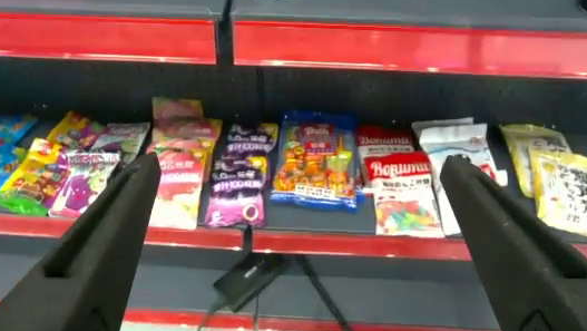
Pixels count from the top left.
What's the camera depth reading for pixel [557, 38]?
35.4 centimetres.
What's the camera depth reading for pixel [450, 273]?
102.0 centimetres.
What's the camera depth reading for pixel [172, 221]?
66.1 centimetres.
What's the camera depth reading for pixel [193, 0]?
36.9 centimetres.
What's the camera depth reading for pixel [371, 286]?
100.0 centimetres.
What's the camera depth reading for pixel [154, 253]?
101.1 centimetres.
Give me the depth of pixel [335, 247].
67.5 centimetres.
